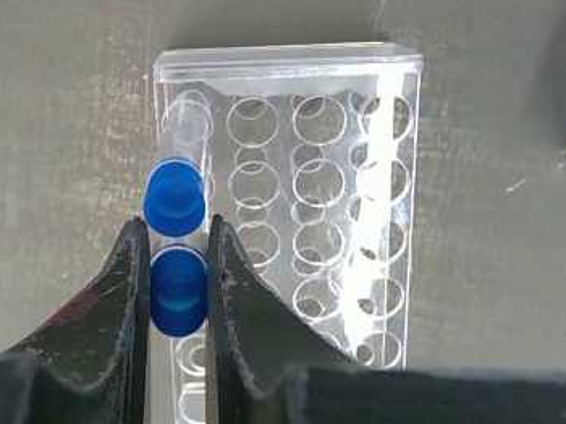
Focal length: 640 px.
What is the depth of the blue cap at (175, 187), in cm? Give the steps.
True span ~ 1.6 cm
Opposite edges: (175, 159), (175, 237)
Apparent span = 237 - 159 = 78 px
Depth = focal length * true span / apparent span = 640 * 1.6 / 78 = 13.1 cm
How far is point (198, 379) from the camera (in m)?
0.242
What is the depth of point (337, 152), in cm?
21.6
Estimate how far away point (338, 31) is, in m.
0.208
